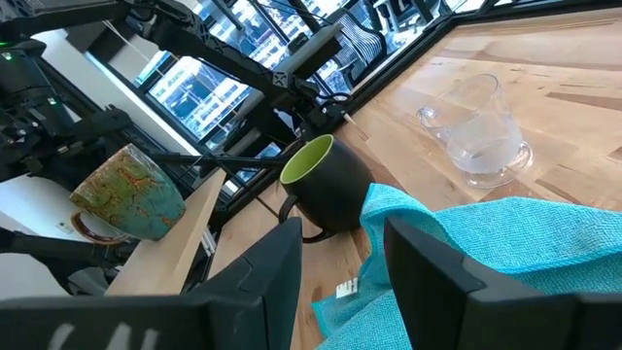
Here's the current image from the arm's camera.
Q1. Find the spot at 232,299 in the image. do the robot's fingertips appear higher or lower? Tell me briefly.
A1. In the image, the robot's fingertips appear higher than the spot at 232,299.

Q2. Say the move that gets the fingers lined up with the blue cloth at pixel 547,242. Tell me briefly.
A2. Just 139mm right and 56mm down.

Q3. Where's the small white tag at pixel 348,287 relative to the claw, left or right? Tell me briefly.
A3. From what I can see, right.

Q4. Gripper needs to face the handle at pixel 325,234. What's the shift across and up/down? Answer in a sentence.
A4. That's 2mm left and 158mm down.

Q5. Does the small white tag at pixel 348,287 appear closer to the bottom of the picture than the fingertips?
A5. Yes.

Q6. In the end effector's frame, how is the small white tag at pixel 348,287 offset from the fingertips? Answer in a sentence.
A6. It's 21mm right, 164mm down and 166mm forward.

